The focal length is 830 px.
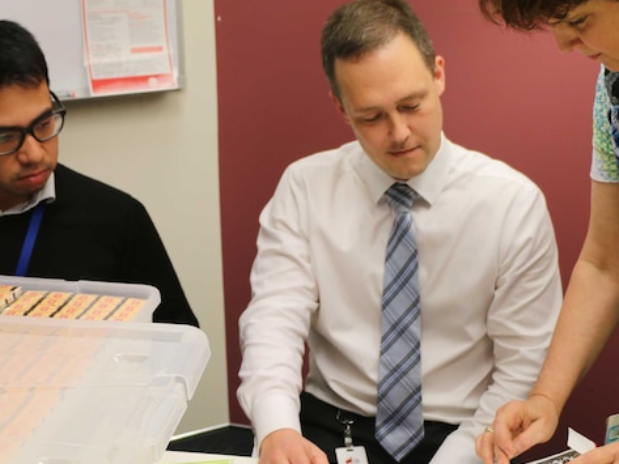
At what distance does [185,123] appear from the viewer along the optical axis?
8.05 feet

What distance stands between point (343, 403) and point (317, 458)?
1.73 ft

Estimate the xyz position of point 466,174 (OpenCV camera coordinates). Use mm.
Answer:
(330, -121, 1738)

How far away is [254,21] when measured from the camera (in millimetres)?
2366

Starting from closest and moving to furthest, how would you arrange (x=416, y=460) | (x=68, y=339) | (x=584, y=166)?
(x=68, y=339), (x=416, y=460), (x=584, y=166)

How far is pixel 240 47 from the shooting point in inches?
94.9

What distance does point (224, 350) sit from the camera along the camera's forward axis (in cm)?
266

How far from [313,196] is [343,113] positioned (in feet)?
0.69

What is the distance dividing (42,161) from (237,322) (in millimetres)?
1131

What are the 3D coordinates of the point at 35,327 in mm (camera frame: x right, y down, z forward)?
(-322, 112, 999)

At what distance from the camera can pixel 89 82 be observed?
84.9 inches

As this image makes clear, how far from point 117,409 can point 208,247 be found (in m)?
1.71

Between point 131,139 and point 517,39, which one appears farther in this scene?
point 131,139

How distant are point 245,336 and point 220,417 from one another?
1046 mm

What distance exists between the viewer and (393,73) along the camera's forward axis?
1.58 meters

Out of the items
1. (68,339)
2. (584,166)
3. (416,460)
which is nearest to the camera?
(68,339)

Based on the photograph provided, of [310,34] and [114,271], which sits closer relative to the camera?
[114,271]

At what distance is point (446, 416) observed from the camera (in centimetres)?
173

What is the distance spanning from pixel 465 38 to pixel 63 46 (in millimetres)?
1009

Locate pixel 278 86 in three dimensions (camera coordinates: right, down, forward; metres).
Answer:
(-0.09, -0.42, 2.37)

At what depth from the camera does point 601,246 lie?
4.48 feet

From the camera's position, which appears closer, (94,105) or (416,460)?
(416,460)

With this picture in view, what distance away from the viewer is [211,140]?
2.52 m
